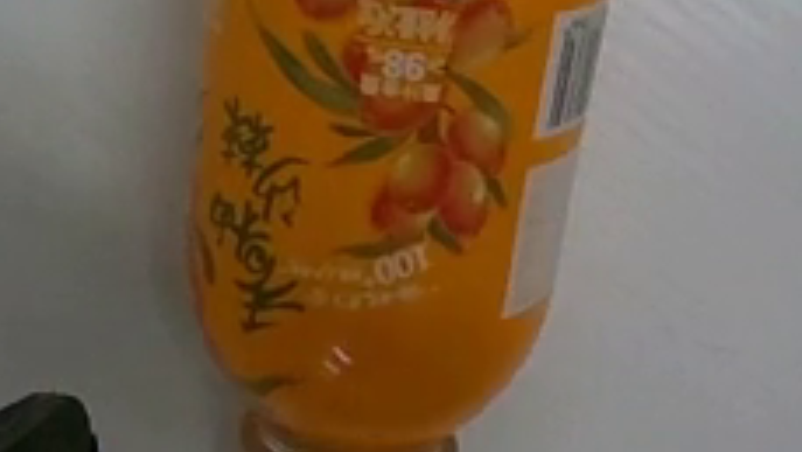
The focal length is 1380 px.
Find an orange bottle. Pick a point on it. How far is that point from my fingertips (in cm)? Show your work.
Where the fingertips would meet: pixel (463, 431), depth ≈ 14.9 cm
Orange bottle: pixel (404, 43), depth ≈ 19.4 cm
Ahead = object depth - fingertip depth = 19.4 - 14.9 = 4.5 cm
Right of the fingertips ≈ -1.0 cm
Down from the fingertips ≈ -4.9 cm
Total distance = √(ahead² + right² + down²) = √(4.5² + (-1.0)² + (-4.9)²) = 6.7 cm
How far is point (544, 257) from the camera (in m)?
0.23
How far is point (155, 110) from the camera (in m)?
0.26
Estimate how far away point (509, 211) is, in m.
0.22
